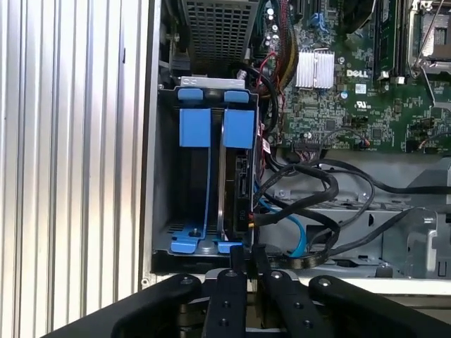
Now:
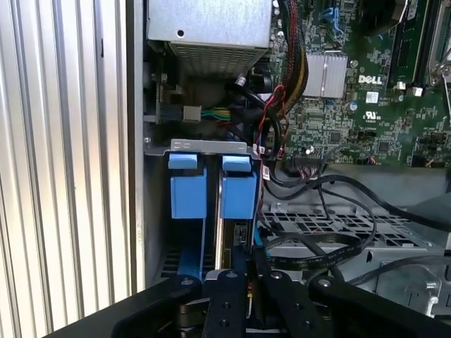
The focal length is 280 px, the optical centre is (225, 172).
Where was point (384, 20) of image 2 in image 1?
[359, 13]
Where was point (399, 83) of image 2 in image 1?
[383, 72]
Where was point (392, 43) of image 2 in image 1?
[373, 43]
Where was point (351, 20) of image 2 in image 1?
[335, 25]
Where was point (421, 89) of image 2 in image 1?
[403, 78]
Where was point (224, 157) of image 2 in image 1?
[225, 92]
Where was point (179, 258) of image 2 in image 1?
[183, 226]
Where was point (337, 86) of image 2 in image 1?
[328, 78]
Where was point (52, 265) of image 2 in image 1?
[61, 253]
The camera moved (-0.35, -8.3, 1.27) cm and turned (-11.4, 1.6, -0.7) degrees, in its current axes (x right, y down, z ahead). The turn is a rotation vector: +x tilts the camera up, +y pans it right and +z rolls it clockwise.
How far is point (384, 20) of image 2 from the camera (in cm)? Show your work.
Same point in image 1: (359, 13)
Lens distortion: small
With the camera's turn undone = (359, 13) rotated by (11.4, -1.6, 0.7) degrees = (371, -66)
Shift in y = -66 - 20 = -86 px
Pixels from centre = -66 - 172 = -238 px
Depth = (focal length * move down - pixels from centre * move ahead) / shift = (280 * (-8.3) - (-238) * 1.27) / (-86) = (-2324 - (-302.26)) / (-86) = -2021.74 / (-86) = 23.5 cm
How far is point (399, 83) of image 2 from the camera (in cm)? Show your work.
Same point in image 1: (383, 72)
Lens distortion: small
With the camera's turn undone = (383, 72) rotated by (11.4, -1.6, 0.7) degrees = (389, 8)
Shift in y = 8 - 83 = -75 px
Pixels from centre = 8 - 172 = -164 px
Depth = (focal length * move down - pixels from centre * move ahead) / shift = (280 * (-8.3) - (-164) * 1.27) / (-75) = (-2324 - (-208.28)) / (-75) = -2115.72 / (-75) = 28.2 cm
